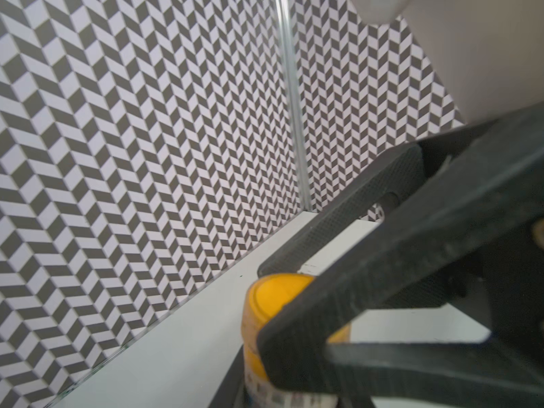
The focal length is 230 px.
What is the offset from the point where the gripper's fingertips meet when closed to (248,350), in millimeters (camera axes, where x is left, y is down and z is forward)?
(10, -14, -24)

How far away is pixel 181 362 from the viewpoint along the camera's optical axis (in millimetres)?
368

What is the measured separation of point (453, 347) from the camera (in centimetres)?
5.6

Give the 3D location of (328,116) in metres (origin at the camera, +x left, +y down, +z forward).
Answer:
(-0.170, -0.239, 0.685)

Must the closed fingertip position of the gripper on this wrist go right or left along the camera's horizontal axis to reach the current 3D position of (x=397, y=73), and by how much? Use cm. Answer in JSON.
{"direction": "right", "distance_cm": 29.1}

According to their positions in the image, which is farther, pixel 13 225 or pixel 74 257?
pixel 74 257

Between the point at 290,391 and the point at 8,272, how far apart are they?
1.495 ft

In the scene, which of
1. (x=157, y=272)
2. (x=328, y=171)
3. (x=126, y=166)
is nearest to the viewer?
(x=126, y=166)

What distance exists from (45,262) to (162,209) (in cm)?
18.2

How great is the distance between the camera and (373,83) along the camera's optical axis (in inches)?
22.80

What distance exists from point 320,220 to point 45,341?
1.636ft

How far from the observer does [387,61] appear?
546 millimetres

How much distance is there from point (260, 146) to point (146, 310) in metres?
0.462

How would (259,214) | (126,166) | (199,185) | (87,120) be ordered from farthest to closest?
1. (259,214)
2. (199,185)
3. (126,166)
4. (87,120)

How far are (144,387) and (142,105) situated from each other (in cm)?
43.7

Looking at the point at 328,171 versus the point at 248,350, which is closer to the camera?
the point at 248,350

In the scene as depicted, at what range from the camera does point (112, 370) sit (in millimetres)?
378

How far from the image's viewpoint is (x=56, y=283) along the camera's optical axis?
1.179 ft

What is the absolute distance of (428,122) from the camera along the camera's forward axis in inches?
21.04

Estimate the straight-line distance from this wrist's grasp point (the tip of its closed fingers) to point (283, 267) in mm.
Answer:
32

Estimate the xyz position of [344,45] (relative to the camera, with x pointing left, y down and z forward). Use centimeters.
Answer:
(-18.5, -37.1, 59.3)

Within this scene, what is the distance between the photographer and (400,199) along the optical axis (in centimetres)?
9.5

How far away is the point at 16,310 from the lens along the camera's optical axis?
1.084 feet

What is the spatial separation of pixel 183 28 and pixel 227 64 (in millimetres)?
108

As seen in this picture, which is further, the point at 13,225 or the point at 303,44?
the point at 303,44

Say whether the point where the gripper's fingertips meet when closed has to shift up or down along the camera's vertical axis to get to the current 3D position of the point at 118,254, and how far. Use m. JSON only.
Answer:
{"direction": "down", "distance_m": 0.031}

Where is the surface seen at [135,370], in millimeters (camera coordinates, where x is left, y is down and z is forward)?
(228, 261, 371)
